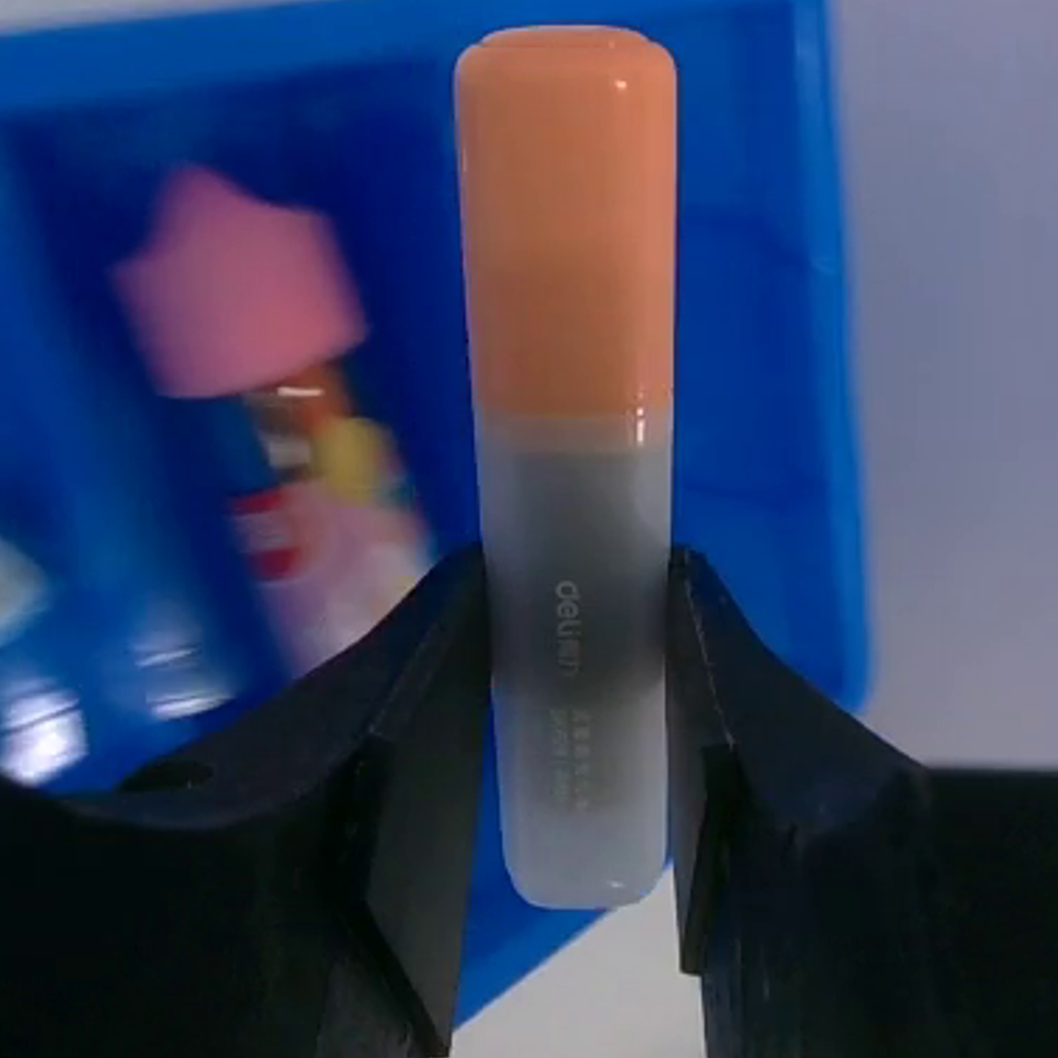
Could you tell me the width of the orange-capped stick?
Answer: 2.3 cm
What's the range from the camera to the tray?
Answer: 27.1 cm
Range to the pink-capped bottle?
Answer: 21.5 cm
